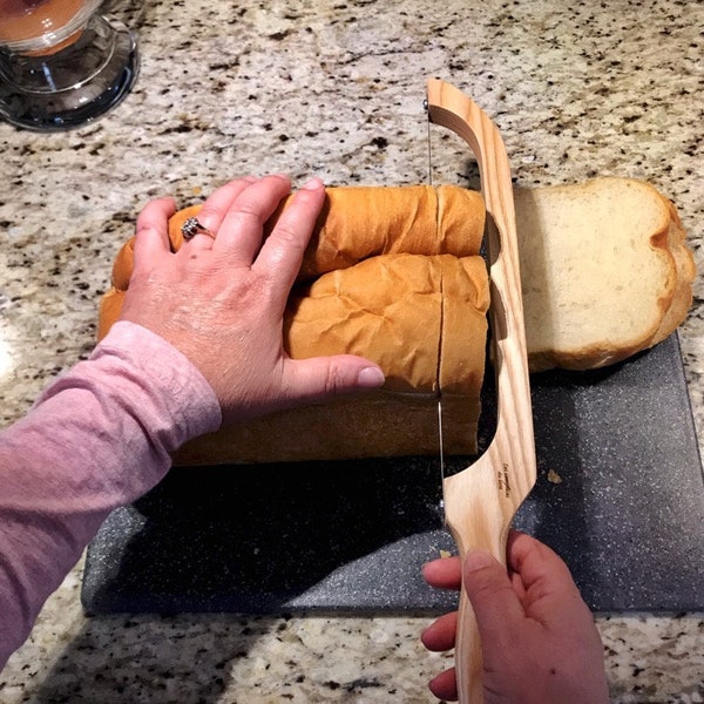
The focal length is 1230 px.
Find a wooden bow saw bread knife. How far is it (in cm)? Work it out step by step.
Pixel: (512, 435)
Edges: (479, 703), (488, 121)
Span in the image = sqrt((488 - 479)^2 + (703 - 121)^2) = 582 px
Actual span: about 30.2 cm
Depth = focal length * actual span / span in the image = 1230 * 30.2 / 582 = 63.8 cm
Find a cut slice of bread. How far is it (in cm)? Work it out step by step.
Pixel: (598, 271)
Edges: (582, 367), (615, 177)
Span in the image = sqrt((615 - 582)^2 + (367 - 177)^2) = 193 px
Actual span: about 11.7 cm
Depth = focal length * actual span / span in the image = 1230 * 11.7 / 193 = 74.6 cm
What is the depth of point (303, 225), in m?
0.66
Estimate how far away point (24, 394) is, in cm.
78.3
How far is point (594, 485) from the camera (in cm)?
71.8
